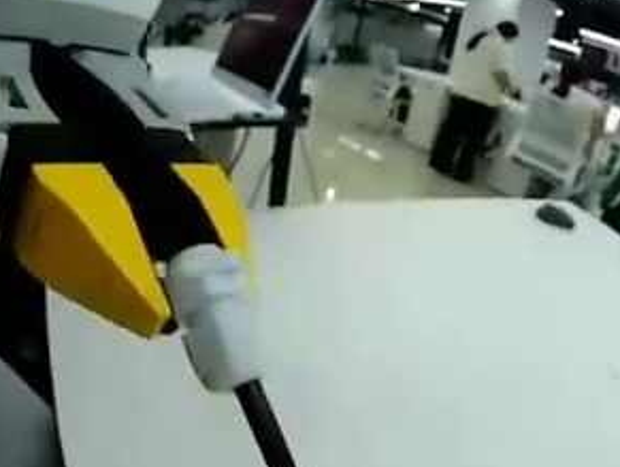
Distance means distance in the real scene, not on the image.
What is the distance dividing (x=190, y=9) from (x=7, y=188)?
5.87 metres

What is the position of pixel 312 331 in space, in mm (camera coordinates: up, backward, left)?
(-95, -431, -2)

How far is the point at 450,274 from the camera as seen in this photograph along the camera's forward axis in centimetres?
58.5

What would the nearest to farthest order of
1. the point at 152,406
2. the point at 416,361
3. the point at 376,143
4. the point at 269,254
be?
the point at 152,406 → the point at 416,361 → the point at 269,254 → the point at 376,143

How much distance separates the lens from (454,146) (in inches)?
140.60

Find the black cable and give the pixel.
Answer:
(278, 440)

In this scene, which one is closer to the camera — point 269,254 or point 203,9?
point 269,254

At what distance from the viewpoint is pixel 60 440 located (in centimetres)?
27.3

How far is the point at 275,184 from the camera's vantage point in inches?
32.82

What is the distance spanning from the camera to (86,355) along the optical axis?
13.92 inches

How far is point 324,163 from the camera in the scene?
339.2 cm

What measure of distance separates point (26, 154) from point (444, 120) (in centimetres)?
378.2

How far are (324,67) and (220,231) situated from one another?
5788 mm

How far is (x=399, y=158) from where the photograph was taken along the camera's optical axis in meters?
3.82

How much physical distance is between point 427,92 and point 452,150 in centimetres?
68.9

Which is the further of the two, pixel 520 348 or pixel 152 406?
pixel 520 348

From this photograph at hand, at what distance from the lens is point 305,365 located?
0.39 m

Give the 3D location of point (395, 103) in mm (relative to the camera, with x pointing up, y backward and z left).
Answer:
(1311, -4307, -829)
